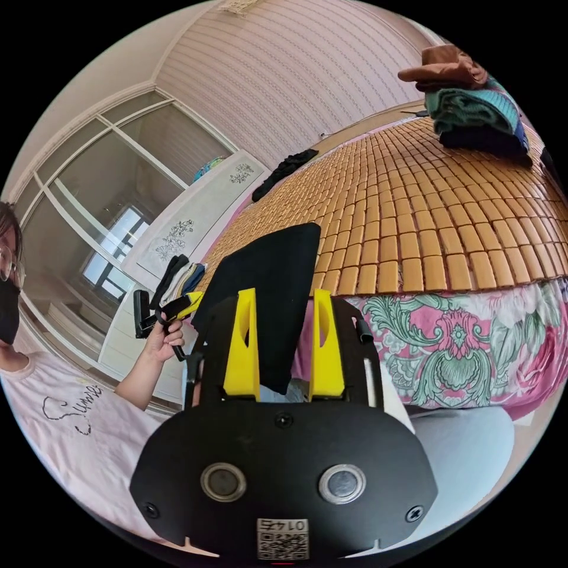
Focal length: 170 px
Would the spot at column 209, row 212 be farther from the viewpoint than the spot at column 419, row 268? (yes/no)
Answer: yes
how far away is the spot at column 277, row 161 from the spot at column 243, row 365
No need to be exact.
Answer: about 222cm
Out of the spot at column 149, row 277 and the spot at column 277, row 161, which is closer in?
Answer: the spot at column 149, row 277
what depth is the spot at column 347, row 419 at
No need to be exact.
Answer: about 4cm
